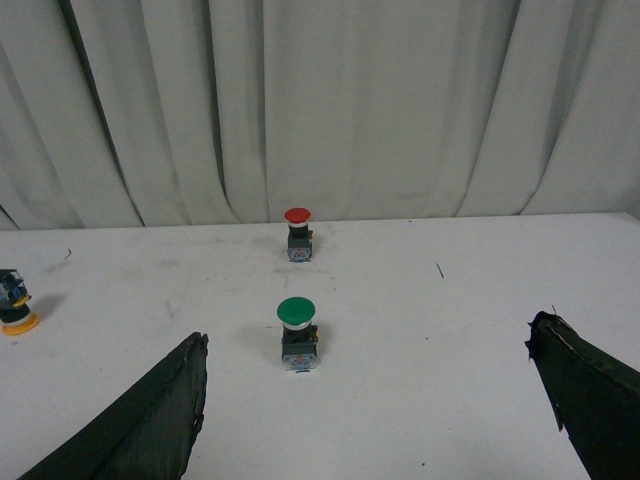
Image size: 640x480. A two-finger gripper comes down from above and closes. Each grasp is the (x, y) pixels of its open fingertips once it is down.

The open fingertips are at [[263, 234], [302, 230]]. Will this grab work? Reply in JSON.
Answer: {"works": false, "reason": "finger_hits_object"}

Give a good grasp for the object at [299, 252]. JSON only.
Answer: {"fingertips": [[279, 232], [317, 230]]}

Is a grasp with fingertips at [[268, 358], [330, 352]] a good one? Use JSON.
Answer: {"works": false, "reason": "slips"}

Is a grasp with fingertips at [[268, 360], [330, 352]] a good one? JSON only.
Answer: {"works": false, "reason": "slips"}

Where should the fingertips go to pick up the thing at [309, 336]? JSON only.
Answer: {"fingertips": [[269, 334], [326, 329]]}

